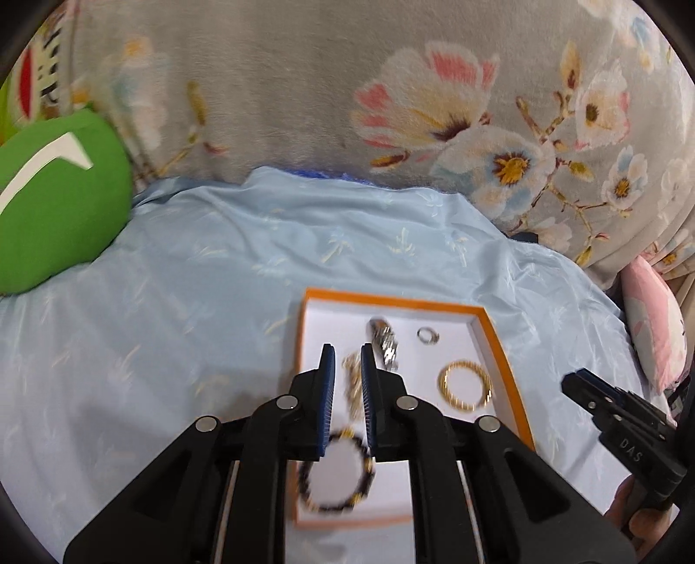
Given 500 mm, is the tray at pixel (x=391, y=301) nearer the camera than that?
Yes
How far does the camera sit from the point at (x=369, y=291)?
Estimated at 313 mm.
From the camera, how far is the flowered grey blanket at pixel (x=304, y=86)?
Roughly 266 mm from the viewpoint.
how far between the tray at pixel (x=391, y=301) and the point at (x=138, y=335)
approx 256 mm
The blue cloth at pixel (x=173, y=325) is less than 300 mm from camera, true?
Yes
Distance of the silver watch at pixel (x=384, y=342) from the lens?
252 mm.
